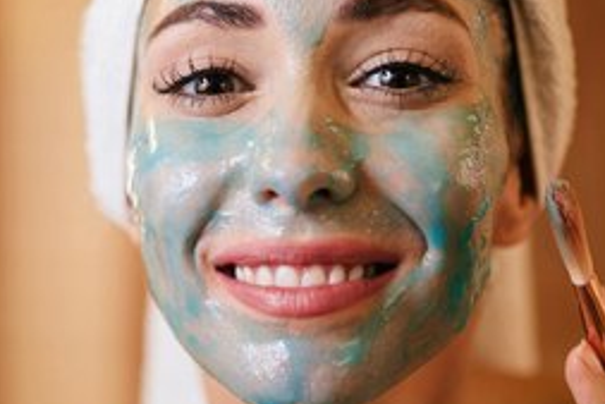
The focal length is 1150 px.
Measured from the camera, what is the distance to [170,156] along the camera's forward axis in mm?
434

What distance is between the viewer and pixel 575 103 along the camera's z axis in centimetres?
52

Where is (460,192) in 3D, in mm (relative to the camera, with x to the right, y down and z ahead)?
(57, -3, 428)

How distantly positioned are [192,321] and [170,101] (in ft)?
0.28

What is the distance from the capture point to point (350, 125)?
16.4 inches

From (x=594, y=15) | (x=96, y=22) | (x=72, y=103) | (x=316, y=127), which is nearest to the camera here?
(x=316, y=127)

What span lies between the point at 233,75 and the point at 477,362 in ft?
0.84

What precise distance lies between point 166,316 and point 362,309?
0.08 meters

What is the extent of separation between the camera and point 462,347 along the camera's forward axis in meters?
0.54

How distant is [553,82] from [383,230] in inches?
5.3

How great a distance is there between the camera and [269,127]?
41 centimetres

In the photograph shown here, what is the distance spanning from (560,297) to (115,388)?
1420 millimetres

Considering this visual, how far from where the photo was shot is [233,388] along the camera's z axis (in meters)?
0.43

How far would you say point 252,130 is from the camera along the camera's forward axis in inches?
16.4

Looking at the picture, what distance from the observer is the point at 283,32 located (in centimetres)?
42

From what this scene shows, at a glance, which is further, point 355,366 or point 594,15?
point 594,15

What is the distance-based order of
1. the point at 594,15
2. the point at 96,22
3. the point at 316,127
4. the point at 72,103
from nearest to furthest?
the point at 316,127 → the point at 96,22 → the point at 594,15 → the point at 72,103

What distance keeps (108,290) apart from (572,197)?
5.07 feet

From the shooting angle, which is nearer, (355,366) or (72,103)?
(355,366)

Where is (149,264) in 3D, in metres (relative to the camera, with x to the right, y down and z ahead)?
(-0.06, 0.02, 0.45)

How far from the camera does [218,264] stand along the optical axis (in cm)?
43

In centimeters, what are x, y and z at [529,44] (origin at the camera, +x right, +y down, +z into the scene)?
(10, -7, 50)

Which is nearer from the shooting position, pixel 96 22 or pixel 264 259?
pixel 264 259
